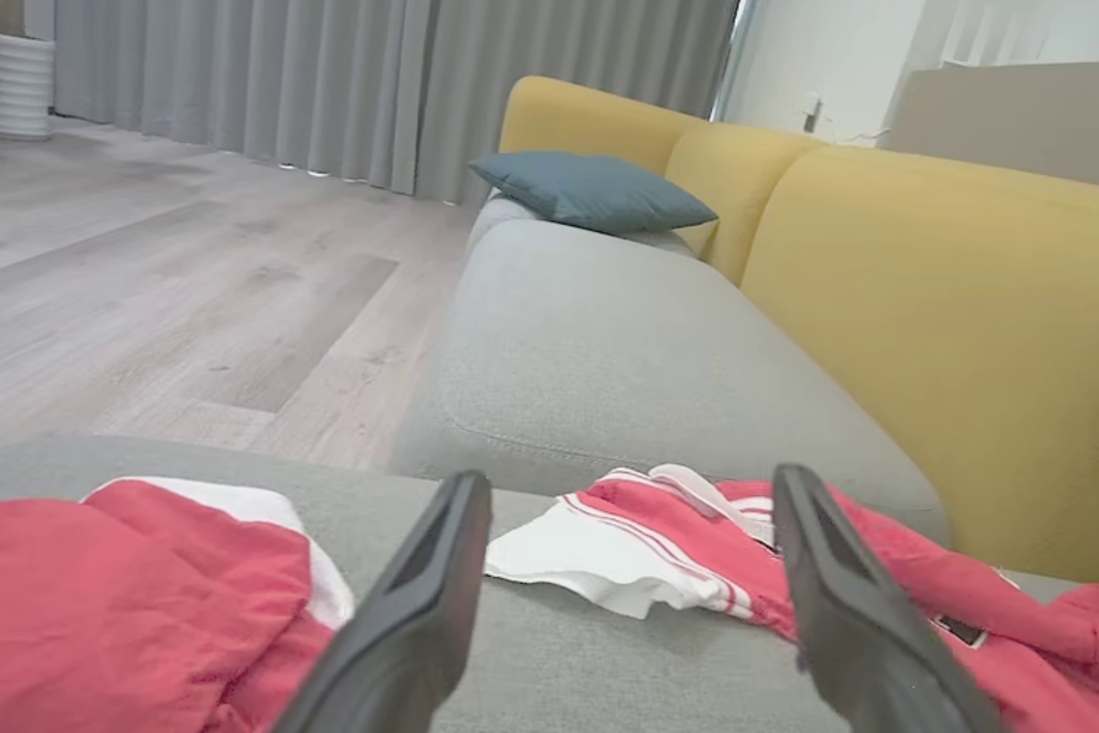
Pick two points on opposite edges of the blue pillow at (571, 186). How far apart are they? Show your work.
Physical size: about 63.7 cm
Edges: (472, 163), (713, 220)
Size in pixels = sqrt((713 - 472)^2 + (220 - 163)^2) = 248 px
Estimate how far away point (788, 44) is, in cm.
261.7
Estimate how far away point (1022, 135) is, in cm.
128.9
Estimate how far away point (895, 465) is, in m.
0.768
